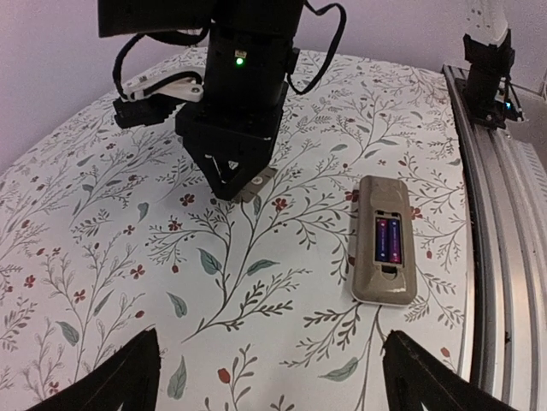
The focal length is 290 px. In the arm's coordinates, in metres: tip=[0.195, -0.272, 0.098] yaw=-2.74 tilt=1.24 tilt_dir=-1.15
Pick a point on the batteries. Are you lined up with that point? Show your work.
Batteries: pixel (386, 241)
Spot straight below the gripper: (280, 389)
Error right in the picture ≈ 0.086 m
Error up in the picture ≈ 0.103 m
Picture right, in the arm's axes = (cos(yaw), sin(yaw)) = (cos(-2.74), sin(-2.74)) = (-0.920, -0.391)
Picture up, in the arm's axes = (-sin(yaw), cos(yaw)) = (0.391, -0.920)
Move = error right × picture right + error up × picture up = 0.086 × (-0.920, -0.391) + 0.103 × (0.391, -0.920) = (-0.039, -0.128) m
Goal = tip + move = (0.195, -0.272) + (-0.039, -0.128) = (0.156, -0.400) m
Length of the move = √((-0.039)² + (-0.128)²) = 0.134 m
Lined up (within 0.02 m)? 0.134 ≥ 0.02, so no
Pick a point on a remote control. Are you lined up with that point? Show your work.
Remote control: pixel (380, 201)
Spot straight below the gripper: (280, 389)
Error right in the picture ≈ 0.091 m
Error up in the picture ≈ 0.143 m
Picture right, in the arm's axes = (cos(yaw), sin(yaw)) = (cos(-2.74), sin(-2.74)) = (-0.920, -0.391)
Picture up, in the arm's axes = (-sin(yaw), cos(yaw)) = (0.391, -0.920)
Move = error right × picture right + error up × picture up = 0.091 × (-0.920, -0.391) + 0.143 × (0.391, -0.920) = (-0.028, -0.167) m
Goal = tip + move = (0.195, -0.272) + (-0.028, -0.167) = (0.167, -0.439) m
Length of the move = √((-0.028)² + (-0.167)²) = 0.169 m
Lined up (within 0.02 m)? 0.169 ≥ 0.02, so no
